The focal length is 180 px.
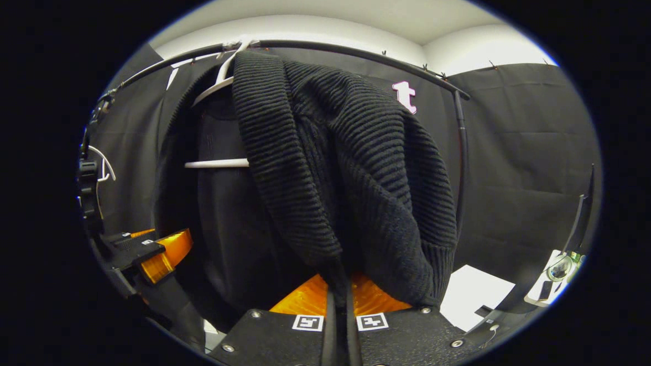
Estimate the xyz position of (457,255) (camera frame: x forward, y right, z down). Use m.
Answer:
(1.101, 1.131, 0.713)

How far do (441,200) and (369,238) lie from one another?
49mm

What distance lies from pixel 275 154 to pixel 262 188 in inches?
0.85

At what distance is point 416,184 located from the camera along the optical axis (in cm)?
9.5

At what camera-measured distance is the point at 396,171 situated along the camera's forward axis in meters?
0.079

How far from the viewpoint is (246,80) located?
0.277 feet

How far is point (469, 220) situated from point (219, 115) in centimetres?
162.1

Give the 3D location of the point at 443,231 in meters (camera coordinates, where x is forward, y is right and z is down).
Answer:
(0.085, 0.070, 0.033)

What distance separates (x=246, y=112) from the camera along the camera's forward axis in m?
0.084

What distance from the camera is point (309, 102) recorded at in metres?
0.096

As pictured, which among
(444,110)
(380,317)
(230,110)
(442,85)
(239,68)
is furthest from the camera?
(444,110)

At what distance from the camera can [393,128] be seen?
0.080m

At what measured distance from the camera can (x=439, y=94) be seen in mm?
1113

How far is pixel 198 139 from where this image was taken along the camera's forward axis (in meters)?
0.171

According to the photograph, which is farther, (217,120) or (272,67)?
(217,120)

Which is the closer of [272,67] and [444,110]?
[272,67]

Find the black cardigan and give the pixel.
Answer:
[341,165]

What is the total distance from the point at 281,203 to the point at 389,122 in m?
0.074
